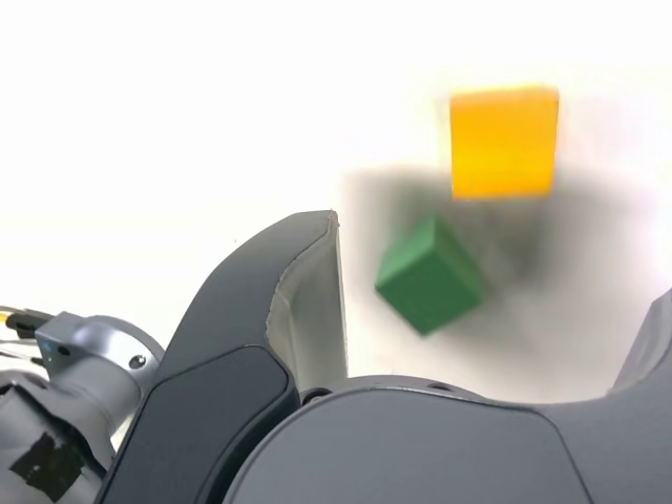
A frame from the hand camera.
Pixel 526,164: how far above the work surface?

Pixel 526,164 is 4 cm above the work surface.

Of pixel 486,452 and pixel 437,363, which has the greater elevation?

The one that's higher is pixel 486,452.

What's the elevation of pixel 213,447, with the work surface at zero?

Measured up from the work surface, pixel 213,447 is at 18 cm.

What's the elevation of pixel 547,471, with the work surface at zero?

Pixel 547,471 is 18 cm above the work surface.

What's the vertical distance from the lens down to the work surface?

The lens's height over the work surface is 22 cm.

